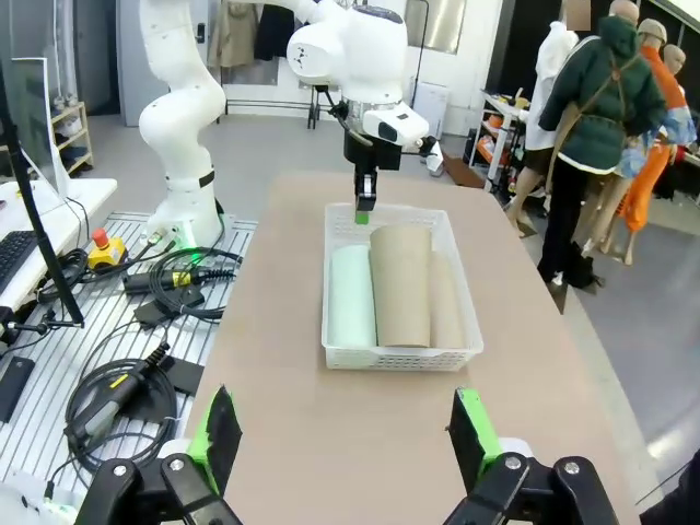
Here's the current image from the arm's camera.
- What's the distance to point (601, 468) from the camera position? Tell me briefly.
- Looks like 0.427 m.
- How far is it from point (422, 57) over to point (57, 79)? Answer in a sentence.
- It's about 3.399 m.
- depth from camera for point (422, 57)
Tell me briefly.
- Roughly 3.510 m from the viewpoint.
